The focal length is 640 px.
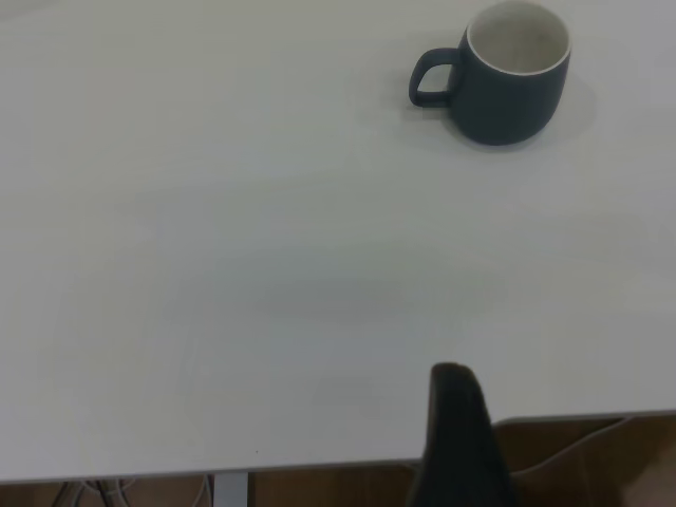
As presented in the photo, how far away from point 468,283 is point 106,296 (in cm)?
27.7

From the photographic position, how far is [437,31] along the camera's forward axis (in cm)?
61.5

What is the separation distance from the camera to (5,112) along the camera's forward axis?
575 millimetres

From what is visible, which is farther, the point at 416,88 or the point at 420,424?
the point at 416,88

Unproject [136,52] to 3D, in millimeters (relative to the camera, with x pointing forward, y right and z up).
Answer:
(605, -193, 194)

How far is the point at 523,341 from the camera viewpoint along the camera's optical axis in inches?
18.82

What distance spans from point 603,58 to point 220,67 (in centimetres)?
35.1

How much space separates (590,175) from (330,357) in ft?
0.873

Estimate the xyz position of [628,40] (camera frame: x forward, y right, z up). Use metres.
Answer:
(0.607, 0.263, 0.205)

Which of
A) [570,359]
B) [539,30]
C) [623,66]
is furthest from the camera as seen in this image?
[623,66]

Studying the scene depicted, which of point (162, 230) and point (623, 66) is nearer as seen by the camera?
point (162, 230)

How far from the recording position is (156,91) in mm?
584

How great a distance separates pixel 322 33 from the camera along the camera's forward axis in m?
0.614

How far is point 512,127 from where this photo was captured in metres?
0.532

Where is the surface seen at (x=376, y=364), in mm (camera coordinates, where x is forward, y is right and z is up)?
(471, 23, -76)

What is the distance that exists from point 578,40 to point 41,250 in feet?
1.656

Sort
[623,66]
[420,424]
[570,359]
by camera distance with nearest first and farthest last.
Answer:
1. [420,424]
2. [570,359]
3. [623,66]

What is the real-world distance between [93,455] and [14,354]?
10.1cm

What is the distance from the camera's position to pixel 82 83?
589 millimetres

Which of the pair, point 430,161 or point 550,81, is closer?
point 550,81

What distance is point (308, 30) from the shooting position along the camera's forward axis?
0.617 metres

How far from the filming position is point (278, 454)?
44.4 centimetres

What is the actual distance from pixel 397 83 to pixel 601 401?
1.044 feet
